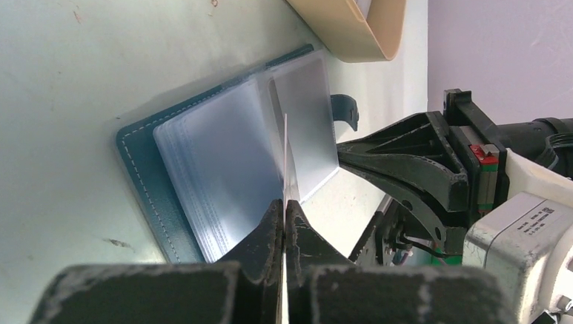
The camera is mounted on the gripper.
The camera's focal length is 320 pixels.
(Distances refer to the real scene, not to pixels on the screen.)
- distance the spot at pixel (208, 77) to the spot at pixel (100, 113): 55 mm
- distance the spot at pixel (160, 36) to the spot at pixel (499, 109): 678 mm
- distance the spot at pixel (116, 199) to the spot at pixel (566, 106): 722 mm
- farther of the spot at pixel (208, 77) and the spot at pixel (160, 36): the spot at pixel (208, 77)
